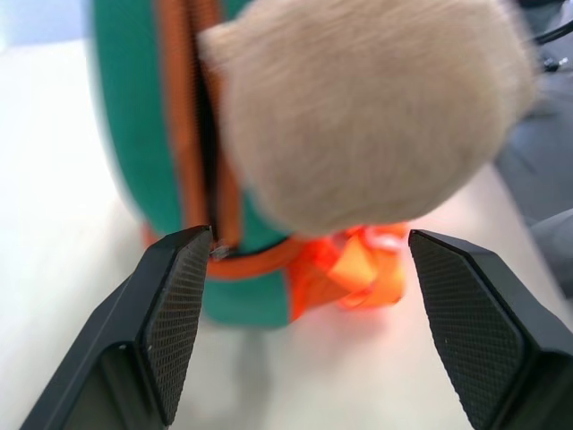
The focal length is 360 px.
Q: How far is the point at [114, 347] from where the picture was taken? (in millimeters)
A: 57 millimeters.
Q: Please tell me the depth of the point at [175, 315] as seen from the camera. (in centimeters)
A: 7.2 centimeters.
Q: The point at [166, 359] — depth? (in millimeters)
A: 67 millimeters.
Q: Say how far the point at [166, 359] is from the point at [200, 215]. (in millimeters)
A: 67 millimeters.
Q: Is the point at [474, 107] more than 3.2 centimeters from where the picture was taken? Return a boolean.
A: True
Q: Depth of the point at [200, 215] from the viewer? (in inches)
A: 5.0 inches.
